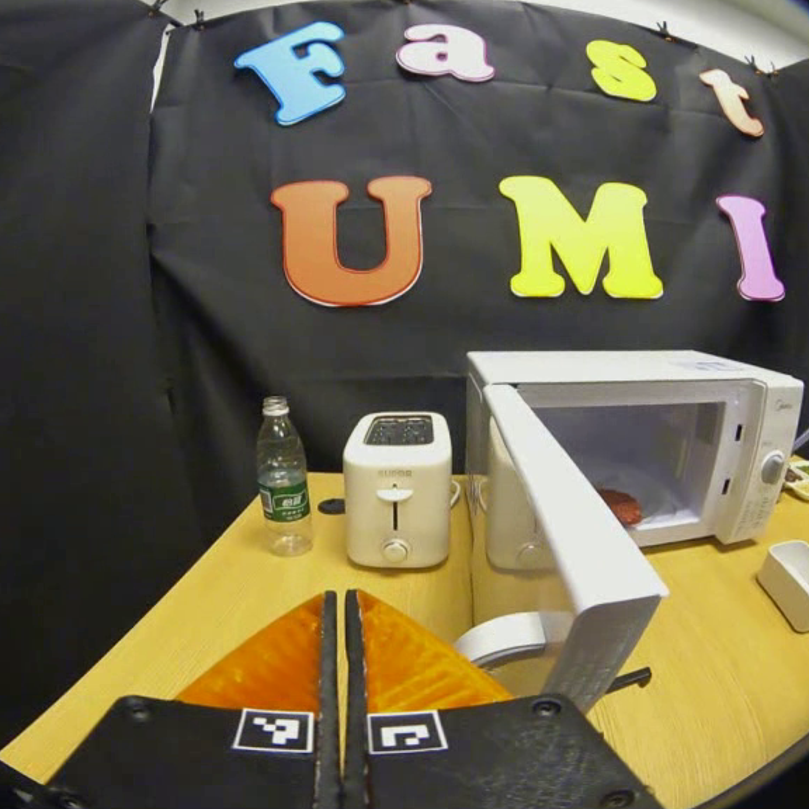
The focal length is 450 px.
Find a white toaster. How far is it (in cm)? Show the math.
Position in the image: (398, 445)
Opposite edges: (344, 492), (450, 488)
Apparent span = √((450 − 344)² + (492 − 488)²) = 106 px
True span ≈ 11.4 cm
Distance from the camera = focal length × true span ÷ apparent span = 450 × 11.4 ÷ 106 = 48.4 cm
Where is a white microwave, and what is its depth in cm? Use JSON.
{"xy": [648, 431], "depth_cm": 55.0}
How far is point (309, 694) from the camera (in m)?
0.08
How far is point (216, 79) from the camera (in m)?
0.72
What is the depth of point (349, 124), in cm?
75.6
